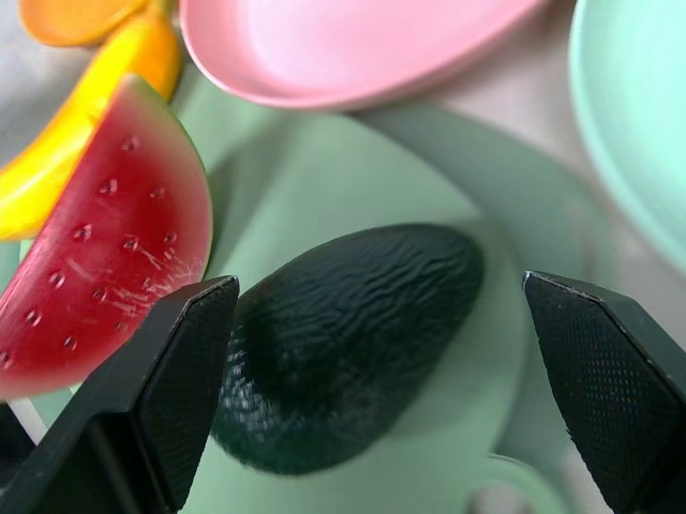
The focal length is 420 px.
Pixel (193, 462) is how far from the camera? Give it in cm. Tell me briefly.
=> It's about 7.4 centimetres away.
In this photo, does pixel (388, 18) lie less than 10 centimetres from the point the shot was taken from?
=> No
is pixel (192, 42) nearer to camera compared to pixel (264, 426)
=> No
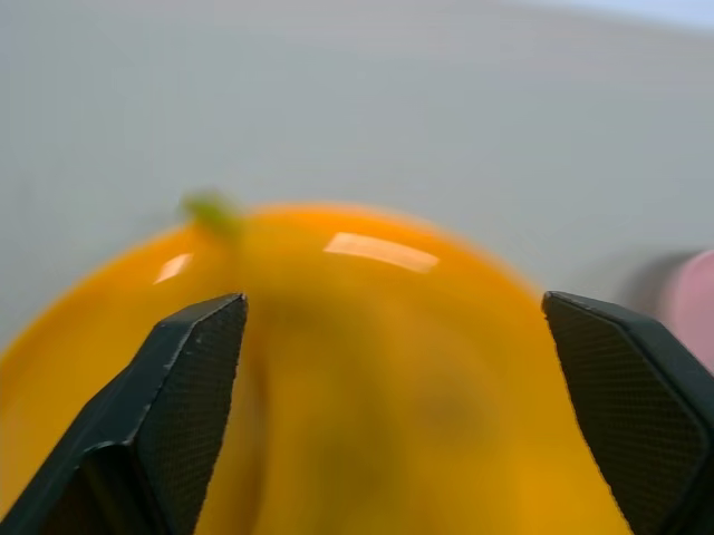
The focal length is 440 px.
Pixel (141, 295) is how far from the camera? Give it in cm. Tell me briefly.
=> It's about 14.6 centimetres away.
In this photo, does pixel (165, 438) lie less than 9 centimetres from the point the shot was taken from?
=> Yes
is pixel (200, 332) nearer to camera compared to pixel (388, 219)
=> Yes
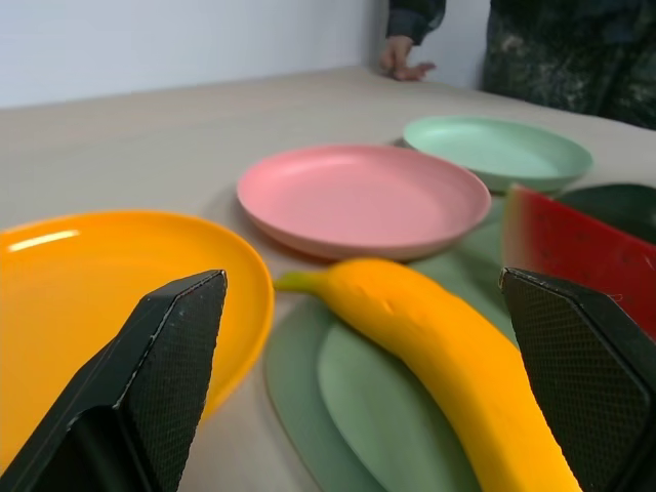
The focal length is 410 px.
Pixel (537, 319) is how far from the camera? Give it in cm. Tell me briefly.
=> It's about 8.5 centimetres away.
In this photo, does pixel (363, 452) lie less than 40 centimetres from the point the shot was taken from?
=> Yes
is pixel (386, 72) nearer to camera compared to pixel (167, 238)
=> No
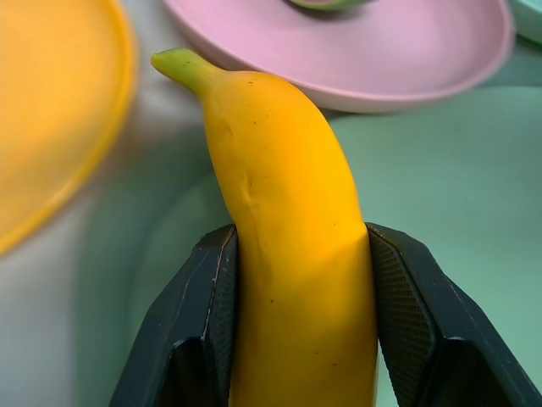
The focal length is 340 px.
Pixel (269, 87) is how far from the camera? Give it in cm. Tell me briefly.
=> It's about 10.4 centimetres away.
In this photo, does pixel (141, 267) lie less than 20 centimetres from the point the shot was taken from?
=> Yes
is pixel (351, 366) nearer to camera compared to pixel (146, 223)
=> Yes
